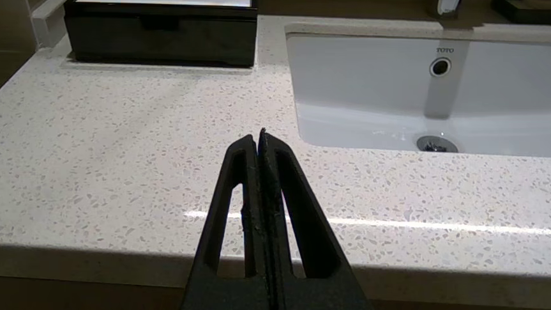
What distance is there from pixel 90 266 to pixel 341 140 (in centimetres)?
43.1

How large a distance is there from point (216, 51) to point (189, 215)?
238mm

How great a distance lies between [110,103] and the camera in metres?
0.402

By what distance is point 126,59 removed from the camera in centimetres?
46.8

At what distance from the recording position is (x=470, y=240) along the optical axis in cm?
30.1

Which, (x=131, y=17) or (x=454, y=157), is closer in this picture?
(x=454, y=157)

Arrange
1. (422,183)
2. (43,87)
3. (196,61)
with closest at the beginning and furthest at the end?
(422,183), (43,87), (196,61)

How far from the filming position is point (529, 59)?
658mm

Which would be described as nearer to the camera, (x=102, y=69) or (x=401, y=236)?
(x=401, y=236)

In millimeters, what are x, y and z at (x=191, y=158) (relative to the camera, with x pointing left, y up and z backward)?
(72, -3, -347)

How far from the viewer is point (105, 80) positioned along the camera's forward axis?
1.439 ft

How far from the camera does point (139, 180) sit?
0.317m

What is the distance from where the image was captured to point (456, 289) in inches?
11.45

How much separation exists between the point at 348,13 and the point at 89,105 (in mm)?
422

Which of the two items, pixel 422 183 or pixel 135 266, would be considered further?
pixel 422 183

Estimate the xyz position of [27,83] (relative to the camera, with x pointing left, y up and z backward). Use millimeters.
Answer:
(269, 78, -420)

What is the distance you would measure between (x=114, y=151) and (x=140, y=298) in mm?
125

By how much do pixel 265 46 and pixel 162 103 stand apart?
19.0 centimetres

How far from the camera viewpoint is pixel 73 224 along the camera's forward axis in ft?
0.908

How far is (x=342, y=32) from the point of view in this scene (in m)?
0.621

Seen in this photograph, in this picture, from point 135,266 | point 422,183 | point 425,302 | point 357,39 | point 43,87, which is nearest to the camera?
point 135,266

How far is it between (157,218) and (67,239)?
62 mm

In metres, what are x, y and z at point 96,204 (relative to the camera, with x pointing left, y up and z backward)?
(0.134, -0.037, -0.293)
